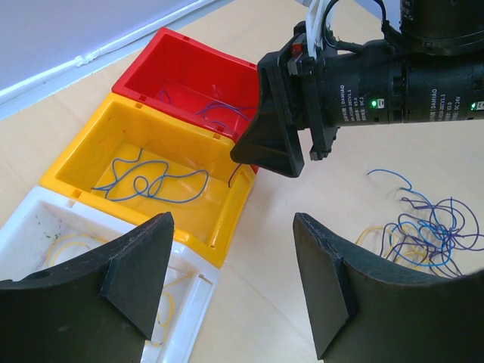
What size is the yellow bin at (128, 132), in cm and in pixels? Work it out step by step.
True span ≈ 18.1 cm
Opposite edges: (77, 135), (240, 211)
Apparent span = √((240 - 77)² + (211 - 135)²) = 180 px
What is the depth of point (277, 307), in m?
0.33
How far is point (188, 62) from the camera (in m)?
0.39
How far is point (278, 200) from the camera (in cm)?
38.5
